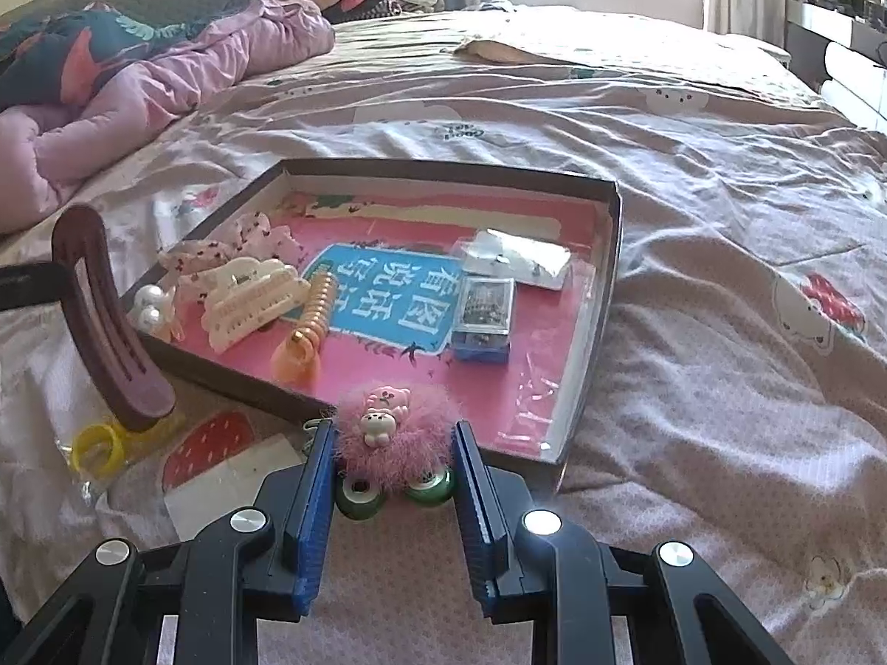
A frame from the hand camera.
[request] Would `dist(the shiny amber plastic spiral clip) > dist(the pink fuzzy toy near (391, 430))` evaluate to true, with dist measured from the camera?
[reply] yes
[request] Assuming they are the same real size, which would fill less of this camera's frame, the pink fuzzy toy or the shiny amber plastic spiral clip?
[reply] the shiny amber plastic spiral clip
